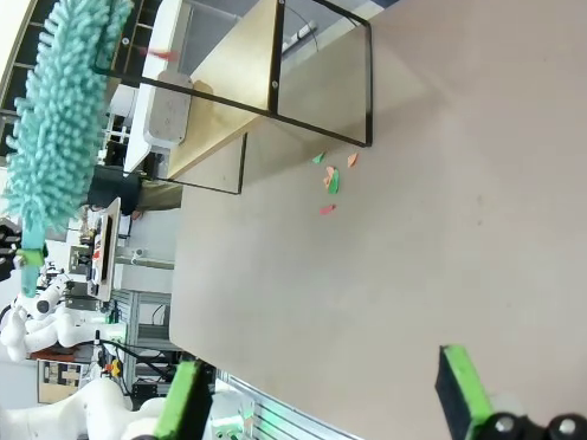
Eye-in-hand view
From the viewpoint of this photo, the spot at pixel [297, 289] is 66 centimetres away.
The range from the camera to the spot at pixel [18, 381] is 455 centimetres.
From the spot at pixel [230, 381] to the spot at pixel [292, 349] it is 55 centimetres.
The photo places the spot at pixel [199, 73] at a depth of 74 centimetres.
From the look of it, the spot at pixel [357, 260] is 56 centimetres from the camera.
The distance between the lens and the spot at pixel [582, 256] is 31 centimetres.
The camera is separated from the spot at pixel [230, 381] by 111 centimetres.
